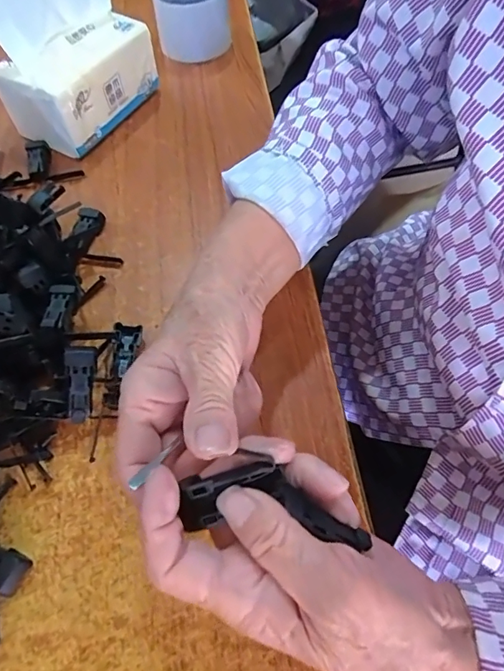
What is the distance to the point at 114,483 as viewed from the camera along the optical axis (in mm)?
291

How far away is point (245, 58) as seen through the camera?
521 millimetres

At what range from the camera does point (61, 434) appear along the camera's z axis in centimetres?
30.8

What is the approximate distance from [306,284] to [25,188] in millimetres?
282

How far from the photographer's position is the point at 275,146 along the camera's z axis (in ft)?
0.992

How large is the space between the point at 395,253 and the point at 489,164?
0.200 m

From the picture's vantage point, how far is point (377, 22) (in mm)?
283

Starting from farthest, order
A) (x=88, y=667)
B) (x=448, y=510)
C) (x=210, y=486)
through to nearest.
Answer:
(x=448, y=510) → (x=88, y=667) → (x=210, y=486)

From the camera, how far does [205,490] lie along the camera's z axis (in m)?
0.197

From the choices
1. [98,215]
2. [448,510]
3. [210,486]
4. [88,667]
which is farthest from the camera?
[98,215]

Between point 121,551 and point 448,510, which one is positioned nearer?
point 121,551

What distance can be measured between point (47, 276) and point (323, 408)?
22.2 centimetres

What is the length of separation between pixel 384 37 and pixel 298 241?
13.8 cm

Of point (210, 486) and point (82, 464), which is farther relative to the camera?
point (82, 464)

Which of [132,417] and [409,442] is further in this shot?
[409,442]

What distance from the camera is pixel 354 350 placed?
1.347 feet

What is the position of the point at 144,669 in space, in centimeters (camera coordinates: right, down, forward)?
(-5.8, 17.9, 24.4)

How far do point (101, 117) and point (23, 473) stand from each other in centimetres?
33.4

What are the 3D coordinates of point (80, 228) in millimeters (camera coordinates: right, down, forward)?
(-149, -93, 391)

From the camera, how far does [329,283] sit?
1.528 feet

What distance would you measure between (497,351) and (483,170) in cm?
9.1

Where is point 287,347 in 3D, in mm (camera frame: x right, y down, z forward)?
(26, 9, 339)

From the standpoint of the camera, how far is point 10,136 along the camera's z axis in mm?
464
